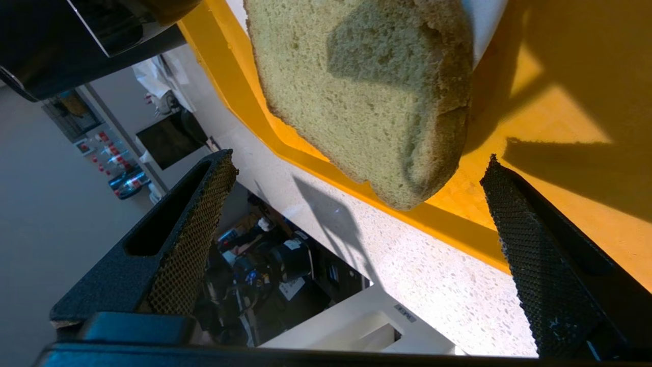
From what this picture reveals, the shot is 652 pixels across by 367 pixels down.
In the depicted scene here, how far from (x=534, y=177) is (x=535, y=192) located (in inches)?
1.22

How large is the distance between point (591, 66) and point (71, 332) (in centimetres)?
13.6

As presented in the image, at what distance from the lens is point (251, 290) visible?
0.672 m

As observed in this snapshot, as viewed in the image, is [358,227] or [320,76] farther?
[358,227]

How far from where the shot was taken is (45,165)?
62.34 inches

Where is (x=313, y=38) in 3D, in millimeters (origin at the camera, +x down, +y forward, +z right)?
(-59, 132, -6)

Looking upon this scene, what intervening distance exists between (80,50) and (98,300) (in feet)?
1.154

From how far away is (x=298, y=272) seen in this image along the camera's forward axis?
729 millimetres

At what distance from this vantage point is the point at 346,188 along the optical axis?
0.254 meters

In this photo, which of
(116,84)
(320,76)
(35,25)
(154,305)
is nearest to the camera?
(154,305)

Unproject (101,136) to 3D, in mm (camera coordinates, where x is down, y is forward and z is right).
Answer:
(-236, 1611, -1118)

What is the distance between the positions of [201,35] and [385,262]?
27.4 cm

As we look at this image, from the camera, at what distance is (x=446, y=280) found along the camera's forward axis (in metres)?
0.238

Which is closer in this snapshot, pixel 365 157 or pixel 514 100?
pixel 514 100

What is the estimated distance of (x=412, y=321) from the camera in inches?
17.43

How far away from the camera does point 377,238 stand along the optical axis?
0.301 meters

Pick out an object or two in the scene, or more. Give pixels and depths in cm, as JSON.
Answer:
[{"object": "bread", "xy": [367, 92], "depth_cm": 12.1}]

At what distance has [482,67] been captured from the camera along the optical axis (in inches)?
4.51
